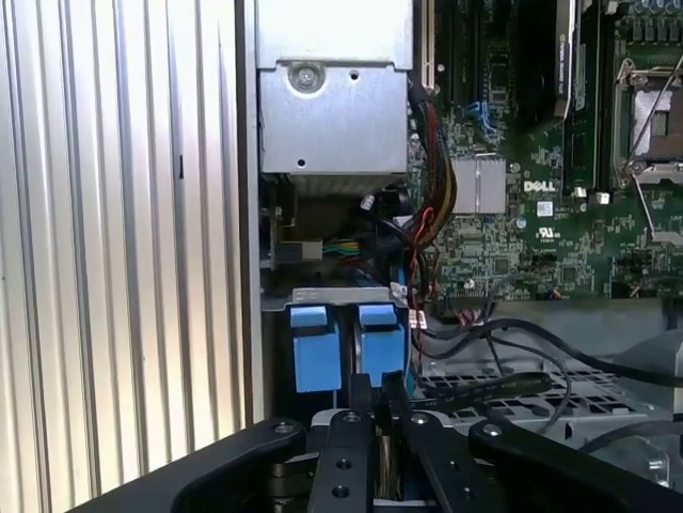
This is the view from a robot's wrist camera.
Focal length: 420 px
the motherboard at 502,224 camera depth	33.5 centimetres
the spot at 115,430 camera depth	34.0 centimetres
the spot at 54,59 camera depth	31.7 centimetres
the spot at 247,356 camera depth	18.4 centimetres
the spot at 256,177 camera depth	17.4 centimetres
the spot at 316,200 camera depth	31.7 centimetres
